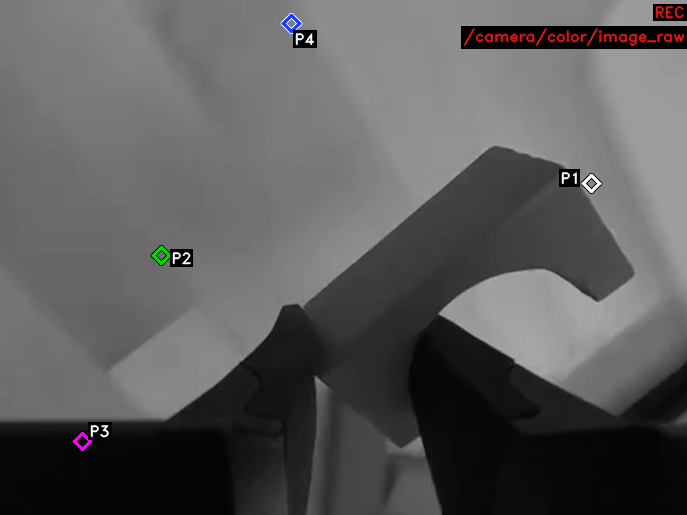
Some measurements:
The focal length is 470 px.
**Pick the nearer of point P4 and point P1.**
The nearer one is point P4.

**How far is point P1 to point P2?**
It's about 0.191m.

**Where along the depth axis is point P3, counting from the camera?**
About 0.035m.

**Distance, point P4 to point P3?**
approx 0.166m

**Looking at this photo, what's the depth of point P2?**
The depth is 0.174m.

